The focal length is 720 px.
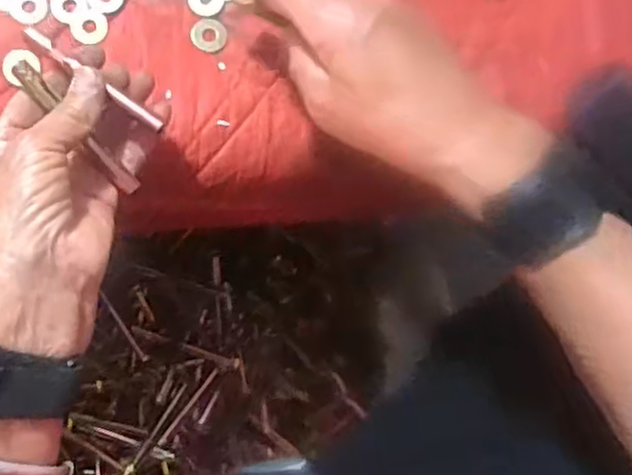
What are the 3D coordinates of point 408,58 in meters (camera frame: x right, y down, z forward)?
(0.040, -0.082, 0.337)

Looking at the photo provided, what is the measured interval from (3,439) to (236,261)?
17.98 inches

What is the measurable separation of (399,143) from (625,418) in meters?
0.15

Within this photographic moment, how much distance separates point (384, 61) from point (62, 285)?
17.8 cm

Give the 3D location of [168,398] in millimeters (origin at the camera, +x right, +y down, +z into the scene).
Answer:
(-142, 151, 681)

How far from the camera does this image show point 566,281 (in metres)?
0.34

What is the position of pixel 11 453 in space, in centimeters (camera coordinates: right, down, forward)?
(-12.8, 9.1, 29.2)

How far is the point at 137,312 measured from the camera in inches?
27.17

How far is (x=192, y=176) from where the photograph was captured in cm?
41.6

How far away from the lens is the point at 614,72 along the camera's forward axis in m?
0.33

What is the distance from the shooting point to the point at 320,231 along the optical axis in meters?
0.84

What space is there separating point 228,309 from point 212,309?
1.8cm

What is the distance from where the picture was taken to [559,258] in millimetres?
341

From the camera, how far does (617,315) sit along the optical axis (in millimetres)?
338

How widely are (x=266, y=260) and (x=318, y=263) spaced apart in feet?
0.31

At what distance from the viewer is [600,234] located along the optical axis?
0.34 meters

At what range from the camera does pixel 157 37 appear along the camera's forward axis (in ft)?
1.38
